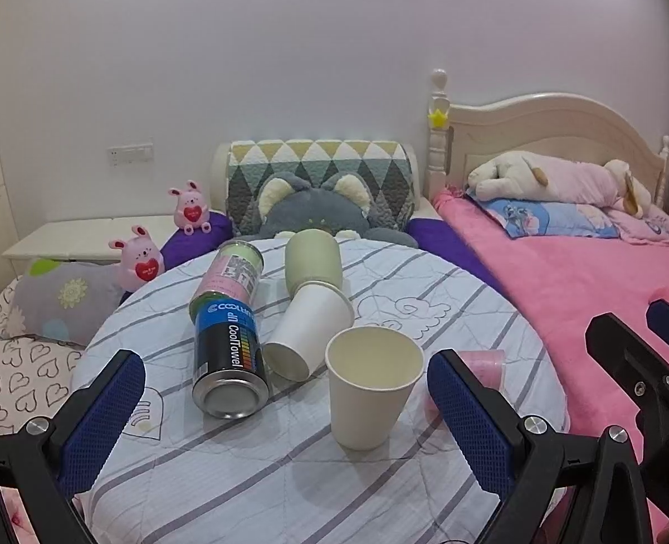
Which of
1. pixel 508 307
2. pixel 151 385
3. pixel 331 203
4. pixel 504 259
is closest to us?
pixel 151 385

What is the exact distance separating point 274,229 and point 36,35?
152.7 cm

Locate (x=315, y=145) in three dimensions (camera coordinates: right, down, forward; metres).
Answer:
(-0.063, -0.455, 1.186)

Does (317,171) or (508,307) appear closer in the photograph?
(508,307)

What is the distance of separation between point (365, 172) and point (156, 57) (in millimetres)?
941

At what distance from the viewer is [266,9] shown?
97.8 cm

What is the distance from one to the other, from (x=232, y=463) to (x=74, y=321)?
0.958m

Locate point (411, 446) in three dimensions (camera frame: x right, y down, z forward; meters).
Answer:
(0.069, 0.145, 0.257)

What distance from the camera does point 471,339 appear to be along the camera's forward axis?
381 mm

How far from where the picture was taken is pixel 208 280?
1.192ft

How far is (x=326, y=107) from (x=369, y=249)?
843mm

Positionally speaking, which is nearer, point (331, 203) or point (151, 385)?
point (151, 385)

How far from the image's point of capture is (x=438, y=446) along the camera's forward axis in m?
0.255

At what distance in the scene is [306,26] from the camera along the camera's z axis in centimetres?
102.5

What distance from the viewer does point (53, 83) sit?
38.77 inches

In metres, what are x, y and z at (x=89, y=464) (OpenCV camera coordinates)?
(-0.059, 0.050, 0.060)

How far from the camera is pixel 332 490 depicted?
0.723 feet

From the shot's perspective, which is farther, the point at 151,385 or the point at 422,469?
the point at 151,385

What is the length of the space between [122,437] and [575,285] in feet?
3.222

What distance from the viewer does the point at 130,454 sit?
219 mm

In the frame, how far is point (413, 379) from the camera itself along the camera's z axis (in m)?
0.218

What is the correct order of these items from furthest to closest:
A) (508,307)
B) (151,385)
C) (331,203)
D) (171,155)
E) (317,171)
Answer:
(171,155) → (317,171) → (331,203) → (508,307) → (151,385)

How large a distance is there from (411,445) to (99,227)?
60.76 inches
